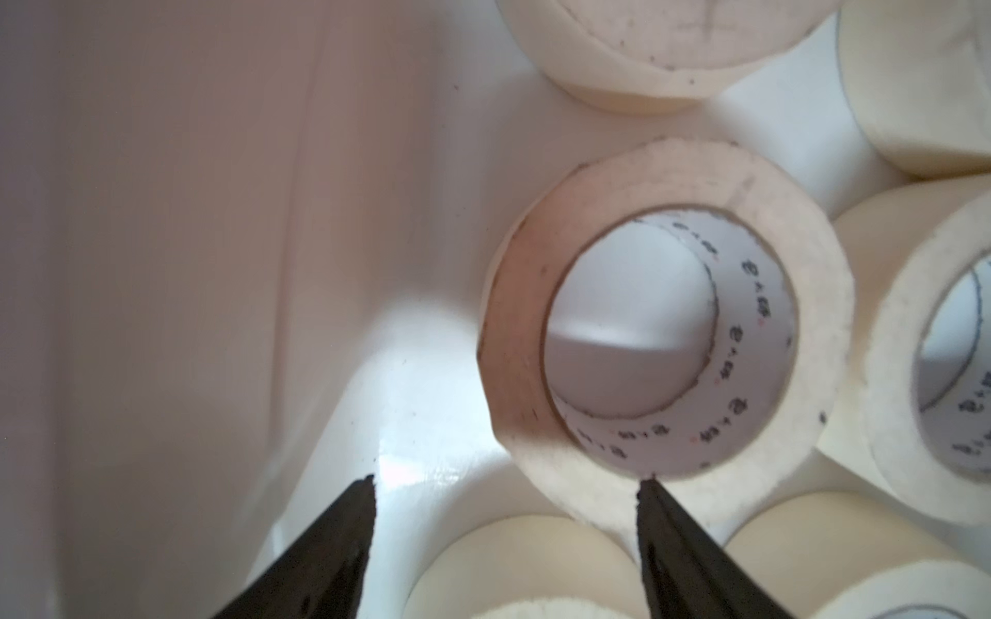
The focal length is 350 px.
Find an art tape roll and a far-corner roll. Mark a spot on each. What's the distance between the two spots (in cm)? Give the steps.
Art tape roll: at (906, 433), depth ≈ 11.4 cm
Far-corner roll: at (731, 437), depth ≈ 11.5 cm
Offset across the image ≈ 5.8 cm
Depth offset = 11.5 − 11.4 = 0.1 cm
Distance = √(offset across the image² + depth offset²) = √(5.8² + 0.1²) = 5.8 cm
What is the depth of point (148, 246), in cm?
12.2
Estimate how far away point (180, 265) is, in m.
0.124
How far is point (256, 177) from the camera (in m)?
0.121
